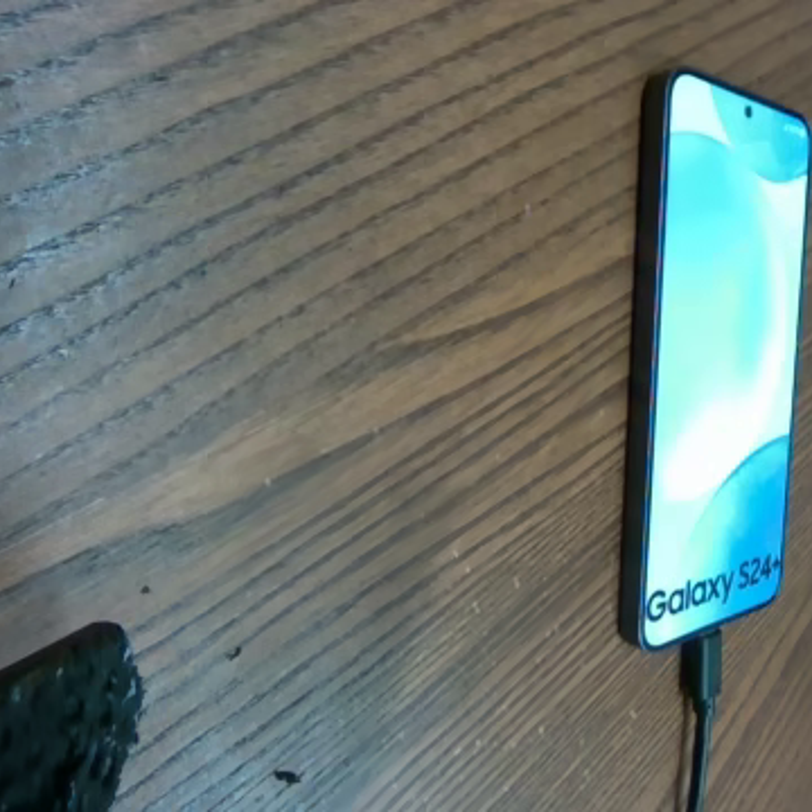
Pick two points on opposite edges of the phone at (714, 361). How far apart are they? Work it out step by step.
Actual size ≈ 15.6 cm
Edges: (702, 633), (728, 87)
Size in pixels = √((728 - 702)² + (633 - 87)²) = 547 px
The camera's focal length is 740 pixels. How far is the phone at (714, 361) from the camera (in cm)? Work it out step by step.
Distance from the camera = focal length × actual size / size in pixels = 740 × 15.6 / 547 = 21.1 cm
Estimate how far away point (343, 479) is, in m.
0.144
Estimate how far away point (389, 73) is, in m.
0.142
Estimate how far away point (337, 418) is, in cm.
14.2
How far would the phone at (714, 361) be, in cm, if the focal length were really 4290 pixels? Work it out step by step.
Distance from the camera = focal length × actual size / size in pixels = 4290 × 15.6 / 547 = 122.3 cm
